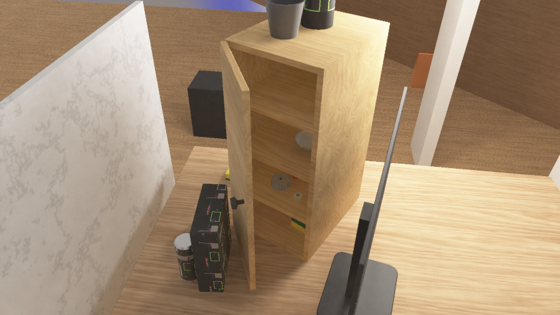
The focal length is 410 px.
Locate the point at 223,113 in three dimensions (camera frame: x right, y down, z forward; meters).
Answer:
(-0.400, -0.312, 2.922)

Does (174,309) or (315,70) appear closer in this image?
(315,70)

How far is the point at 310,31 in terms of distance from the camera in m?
0.928

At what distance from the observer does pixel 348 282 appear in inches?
38.69

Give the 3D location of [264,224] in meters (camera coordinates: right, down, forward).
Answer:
(-0.045, 0.194, 1.202)

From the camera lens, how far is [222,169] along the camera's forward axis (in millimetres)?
1423

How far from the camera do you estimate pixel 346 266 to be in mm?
1089

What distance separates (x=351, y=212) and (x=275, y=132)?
0.371 meters

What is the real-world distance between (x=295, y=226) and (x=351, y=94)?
43.8cm

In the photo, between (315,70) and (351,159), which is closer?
(315,70)

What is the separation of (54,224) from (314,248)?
0.631 m

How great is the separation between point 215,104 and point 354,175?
186.9 centimetres

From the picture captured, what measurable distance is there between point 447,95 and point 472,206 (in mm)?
1299

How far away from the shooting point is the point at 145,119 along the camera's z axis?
4.361 ft

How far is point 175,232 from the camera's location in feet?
3.901

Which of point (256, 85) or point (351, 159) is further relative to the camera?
point (351, 159)

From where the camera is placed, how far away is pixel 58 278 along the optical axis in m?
0.937

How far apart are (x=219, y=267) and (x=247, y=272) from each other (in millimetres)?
96

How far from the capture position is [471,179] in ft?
4.601

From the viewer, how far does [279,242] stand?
1.148 meters

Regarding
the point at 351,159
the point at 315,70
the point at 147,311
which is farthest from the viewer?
the point at 351,159

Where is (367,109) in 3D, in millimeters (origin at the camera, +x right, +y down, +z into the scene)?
(226, -125, 1069)

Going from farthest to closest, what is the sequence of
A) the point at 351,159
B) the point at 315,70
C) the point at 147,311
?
the point at 351,159 → the point at 147,311 → the point at 315,70
